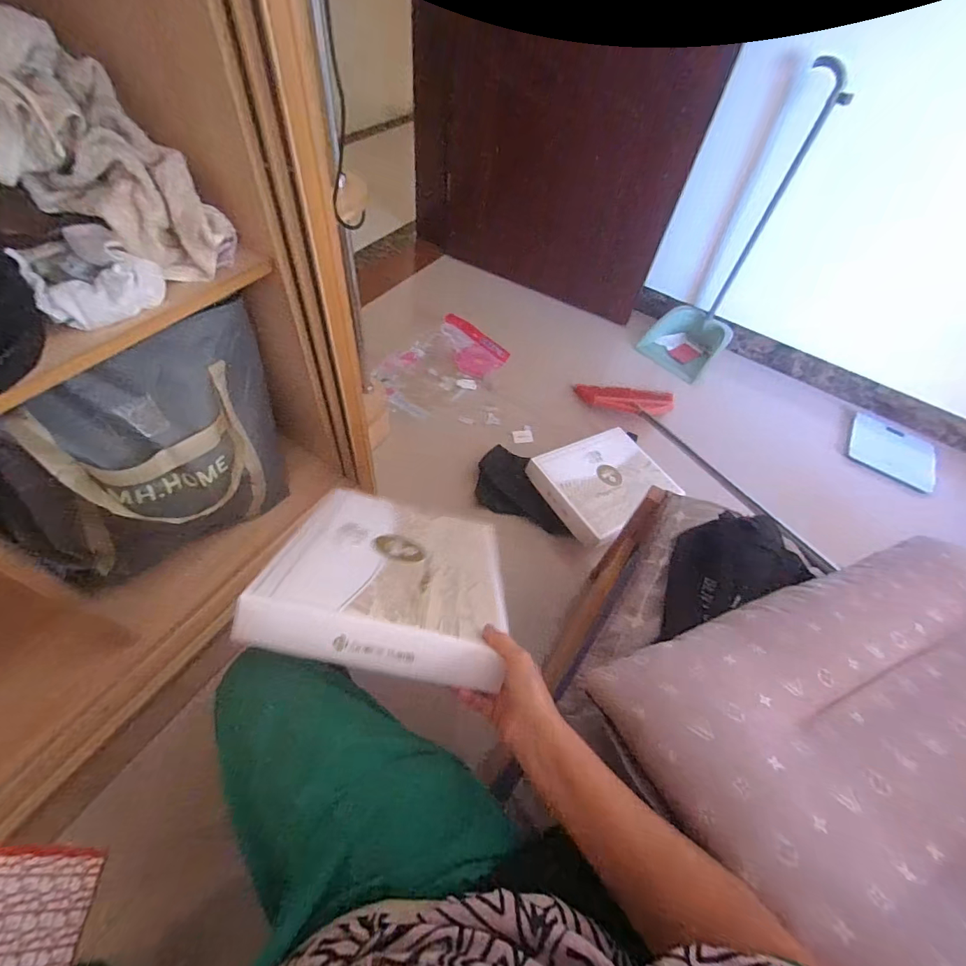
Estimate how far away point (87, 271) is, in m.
0.534
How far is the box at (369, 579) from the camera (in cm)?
61.7
